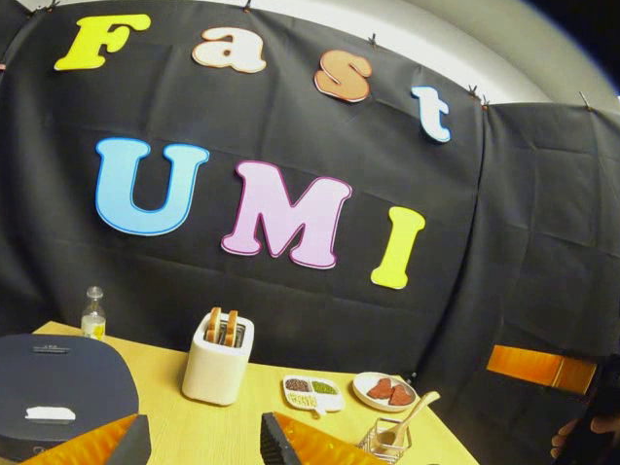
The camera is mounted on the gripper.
Operator: What's the camera's distance to the dark rice cooker at pixel [49, 394]?
Robot: approximately 0.210 m
Operator: Can you tell how far the spot at [355, 376] is from the camera?
Robot: approximately 0.794 m
Operator: How distant is the dark rice cooker at pixel [49, 394] from the spot at [355, 376]?
Robot: approximately 0.763 m
Operator: From this vantage point, how far off is the divided dish at pixel [311, 394]?
Robot: approximately 0.677 m
Operator: the white toaster at pixel [218, 362] or the wooden table at pixel [188, 445] nearer to camera
Robot: the wooden table
